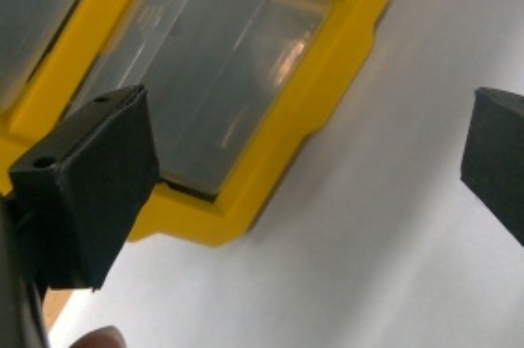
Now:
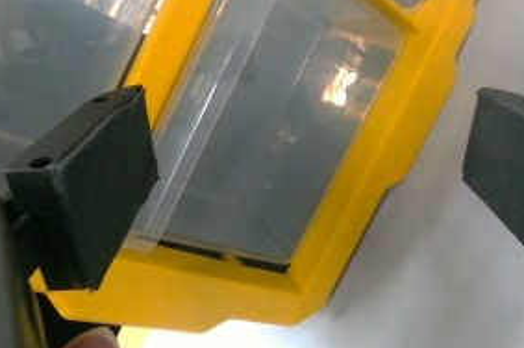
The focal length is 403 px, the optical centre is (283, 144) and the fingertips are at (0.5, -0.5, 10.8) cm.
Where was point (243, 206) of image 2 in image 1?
[173, 139]
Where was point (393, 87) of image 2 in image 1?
[318, 47]
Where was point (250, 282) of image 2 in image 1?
[179, 201]
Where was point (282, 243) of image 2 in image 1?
[211, 176]
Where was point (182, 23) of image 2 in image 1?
out of view
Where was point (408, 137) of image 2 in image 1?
[327, 91]
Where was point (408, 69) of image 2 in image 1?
[332, 32]
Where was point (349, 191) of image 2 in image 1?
[272, 133]
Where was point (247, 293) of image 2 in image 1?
[175, 210]
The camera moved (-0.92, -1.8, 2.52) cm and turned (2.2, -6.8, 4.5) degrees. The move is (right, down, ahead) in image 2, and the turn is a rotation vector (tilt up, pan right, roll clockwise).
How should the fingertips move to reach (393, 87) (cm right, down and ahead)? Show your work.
Match in image 1: (318, 47)
Lens distortion: small
With the camera's turn undone = (318, 47) rotated by (-2.2, 6.8, -4.5) degrees = (359, 57)
Disparity in x = 359 − 393 = -34 px
Pixels from centre = 359 − 283 = 76 px
Depth = (focal length × move right − pixels from centre × move ahead) ÷ disparity = (403 × (-0.92) − 76 × 2.52) ÷ (-34) = (-370.76 − 191.52) ÷ (-34) = -562.28 ÷ (-34) = 16.5 cm
Right of the camera = (x − centre x) × depth ÷ focal length = (393 − 283) × 16.5 ÷ 403 = 4.5 cm
Down from the camera = (y − centre y) × depth ÷ focal length = (87 − 144) × 16.5 ÷ 403 = -2.3 cm
Offset = (right, down, depth) − fingertips = (4.5, -2.3, 16.5) − (0.5, -0.5, 10.8) = (4.0, -1.8, 5.7) cm
Between the fingers? no
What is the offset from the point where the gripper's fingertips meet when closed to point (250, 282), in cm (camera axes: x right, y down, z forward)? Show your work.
Match in image 1: (179, 201)
Lens distortion: small
With the camera's turn undone = (179, 201) rotated by (-2.2, 6.8, -4.5) degrees = (233, 221)
Disparity in y = 221 − 282 = -61 px
Pixels from centre = 221 − 144 = 77 px
Depth = (focal length × move down − pixels from centre × move ahead) ÷ disparity = (403 × (-1.8) − 77 × 2.52) ÷ (-61) = (-725.4 − 194.04) ÷ (-61) = -919.44 ÷ (-61) = 15.1 cm
Right of the camera = (x − centre x) × depth ÷ focal length = (250 − 283) × 15.1 ÷ 403 = -1.2 cm
Down from the camera = (y − centre y) × depth ÷ focal length = (282 − 144) × 15.1 ÷ 403 = 5.2 cm
Offset = (right, down, depth) − fingertips = (-1.2, 5.2, 15.1) − (0.5, -0.5, 10.8) = (-1.7, 5.7, 4.3) cm
Between the fingers? no
